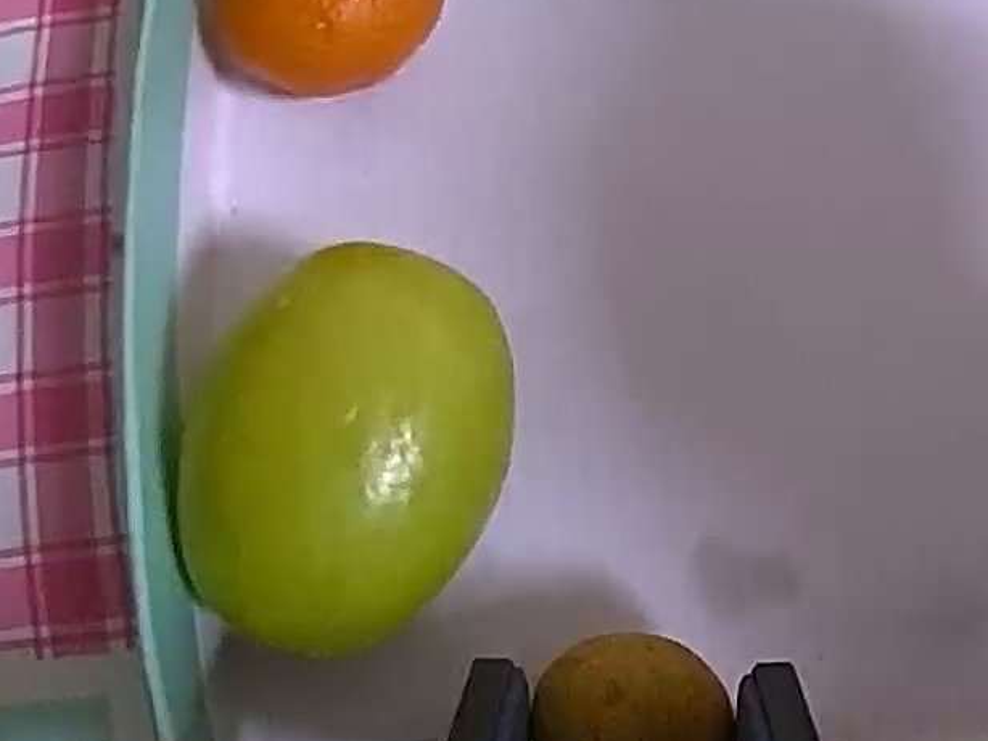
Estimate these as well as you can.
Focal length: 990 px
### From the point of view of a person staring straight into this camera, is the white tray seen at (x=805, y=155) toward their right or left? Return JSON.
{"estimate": "left"}

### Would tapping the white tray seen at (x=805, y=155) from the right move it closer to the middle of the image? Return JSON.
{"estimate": "yes"}

